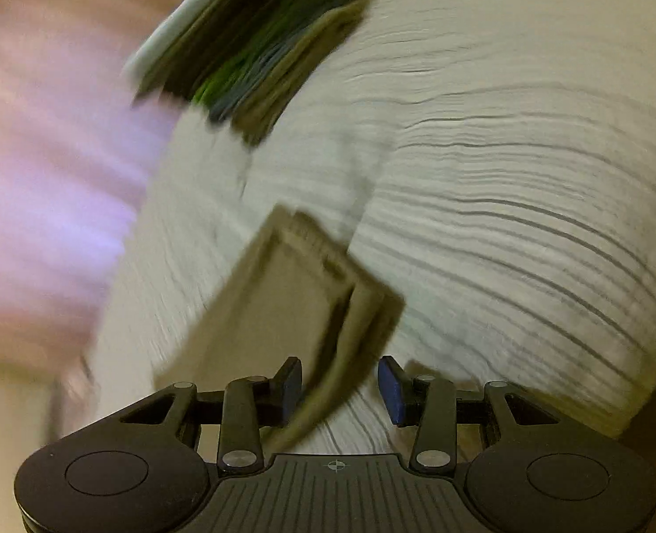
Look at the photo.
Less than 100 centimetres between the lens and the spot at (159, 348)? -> Yes.
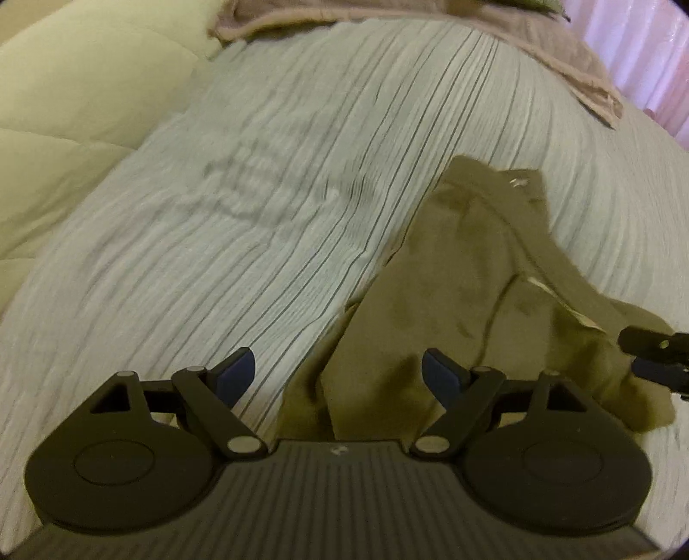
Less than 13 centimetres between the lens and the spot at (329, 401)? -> No.
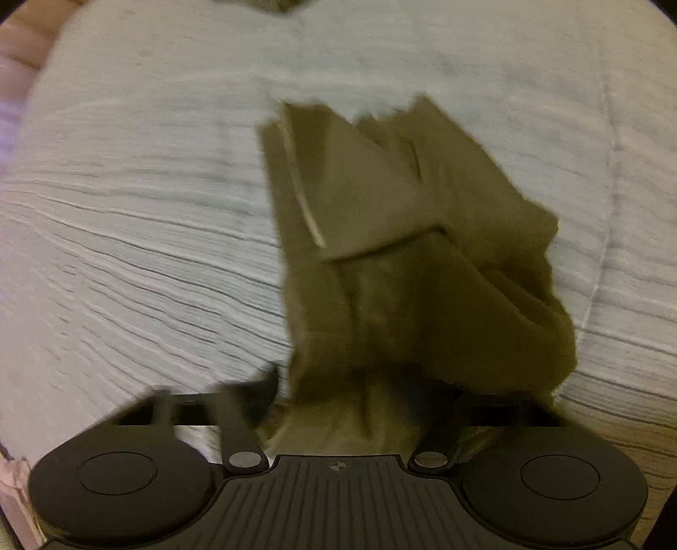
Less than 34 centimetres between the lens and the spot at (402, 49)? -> Yes.
